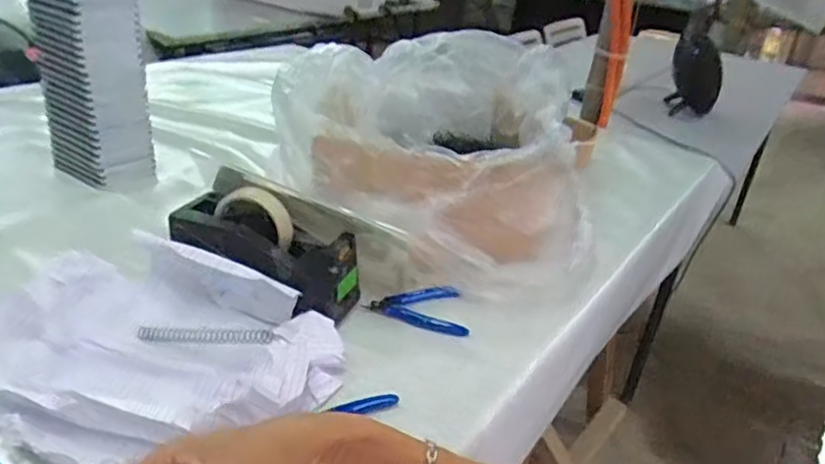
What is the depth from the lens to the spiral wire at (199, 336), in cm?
62.3
